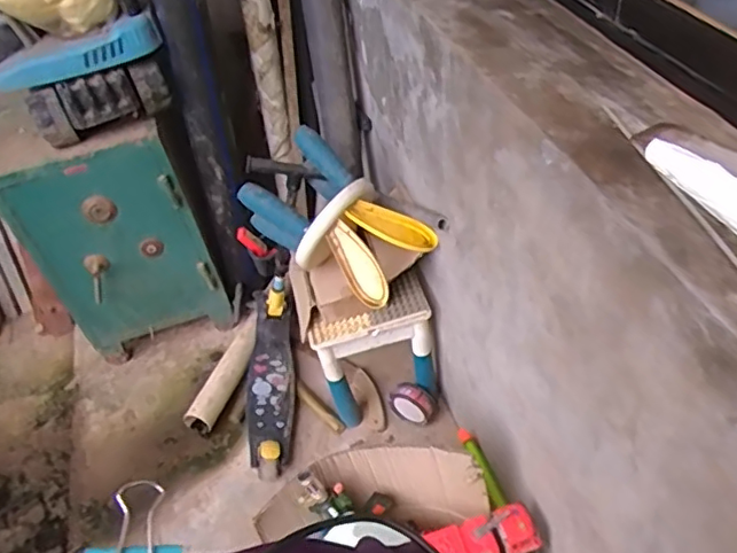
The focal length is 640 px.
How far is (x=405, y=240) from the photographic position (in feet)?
4.378

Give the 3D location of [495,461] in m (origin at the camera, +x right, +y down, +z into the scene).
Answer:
(0.270, 0.393, 1.351)

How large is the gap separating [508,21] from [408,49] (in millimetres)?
238

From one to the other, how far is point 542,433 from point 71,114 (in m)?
1.167

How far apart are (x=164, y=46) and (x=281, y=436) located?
0.966m

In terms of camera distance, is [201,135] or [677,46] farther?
[201,135]

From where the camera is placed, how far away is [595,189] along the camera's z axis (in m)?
0.686

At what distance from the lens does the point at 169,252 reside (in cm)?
171.9

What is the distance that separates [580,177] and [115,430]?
156.6 cm

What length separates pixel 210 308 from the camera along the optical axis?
6.160 ft

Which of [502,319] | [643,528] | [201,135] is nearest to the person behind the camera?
[643,528]

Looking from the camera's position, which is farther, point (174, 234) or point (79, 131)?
point (174, 234)

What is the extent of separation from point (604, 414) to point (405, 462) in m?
0.485

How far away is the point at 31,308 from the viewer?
207.8 centimetres

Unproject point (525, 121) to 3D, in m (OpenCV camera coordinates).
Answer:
(0.201, -0.199, 0.814)

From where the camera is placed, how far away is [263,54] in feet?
5.545

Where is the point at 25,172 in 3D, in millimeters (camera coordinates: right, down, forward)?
(-764, -231, 1449)

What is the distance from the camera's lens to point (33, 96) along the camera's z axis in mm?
1438

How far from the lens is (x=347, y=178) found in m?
1.408

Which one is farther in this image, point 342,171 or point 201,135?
point 201,135

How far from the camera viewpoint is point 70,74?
1420 mm

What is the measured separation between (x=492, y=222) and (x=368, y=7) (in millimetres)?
657

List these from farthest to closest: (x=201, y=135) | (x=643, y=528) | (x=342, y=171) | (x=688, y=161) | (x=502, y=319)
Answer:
(x=201, y=135) > (x=342, y=171) > (x=502, y=319) > (x=643, y=528) > (x=688, y=161)
